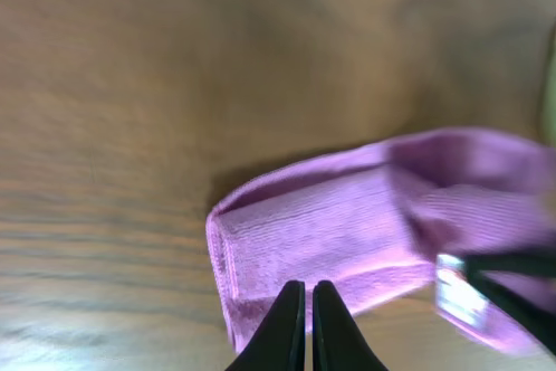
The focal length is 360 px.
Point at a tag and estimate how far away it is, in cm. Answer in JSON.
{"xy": [461, 302], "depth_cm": 19.5}
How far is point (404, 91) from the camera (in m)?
0.309
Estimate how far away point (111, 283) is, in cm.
21.3
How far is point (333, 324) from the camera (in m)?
0.068
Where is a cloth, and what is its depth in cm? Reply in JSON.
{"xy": [346, 219], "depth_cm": 25.7}
